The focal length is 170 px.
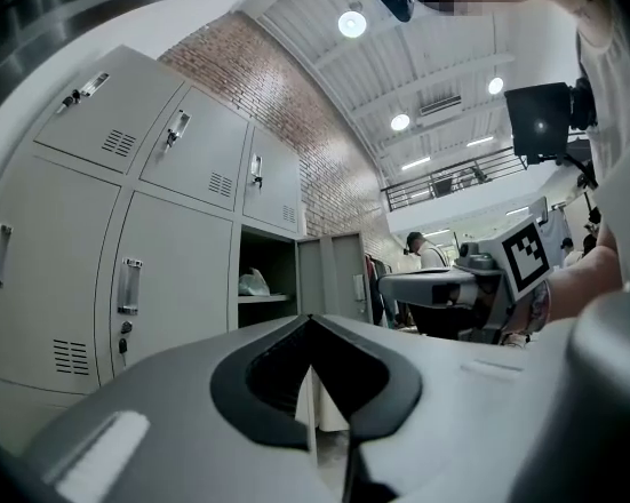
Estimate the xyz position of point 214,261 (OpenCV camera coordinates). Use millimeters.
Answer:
(-251, 28, 394)

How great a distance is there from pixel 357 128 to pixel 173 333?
575.4 cm

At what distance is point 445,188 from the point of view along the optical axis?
14.806 feet

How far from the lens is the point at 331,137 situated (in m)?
2.569

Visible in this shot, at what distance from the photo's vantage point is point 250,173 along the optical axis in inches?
21.19

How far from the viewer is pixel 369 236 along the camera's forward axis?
314.7 centimetres

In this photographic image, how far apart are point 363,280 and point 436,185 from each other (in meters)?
5.920

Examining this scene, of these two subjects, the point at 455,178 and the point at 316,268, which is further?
the point at 455,178

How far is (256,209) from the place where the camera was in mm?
537

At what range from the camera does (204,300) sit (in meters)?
0.354

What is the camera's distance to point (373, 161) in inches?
206.61

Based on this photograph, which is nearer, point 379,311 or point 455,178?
point 379,311

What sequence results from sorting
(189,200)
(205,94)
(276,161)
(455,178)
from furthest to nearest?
(455,178) → (276,161) → (205,94) → (189,200)

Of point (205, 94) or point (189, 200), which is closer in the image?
point (189, 200)

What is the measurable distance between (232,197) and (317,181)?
4.981 ft

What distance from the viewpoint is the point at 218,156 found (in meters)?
0.437

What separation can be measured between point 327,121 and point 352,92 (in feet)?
6.702

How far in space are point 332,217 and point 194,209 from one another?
1.694 m

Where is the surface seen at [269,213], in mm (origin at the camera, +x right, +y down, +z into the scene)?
(-161, -134, 583)

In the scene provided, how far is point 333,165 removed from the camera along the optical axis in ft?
7.641

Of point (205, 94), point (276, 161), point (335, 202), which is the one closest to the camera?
point (205, 94)

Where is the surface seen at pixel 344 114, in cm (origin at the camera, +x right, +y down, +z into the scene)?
(84.7, -365.8, 381.0)

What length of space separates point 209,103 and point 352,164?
10.990 ft
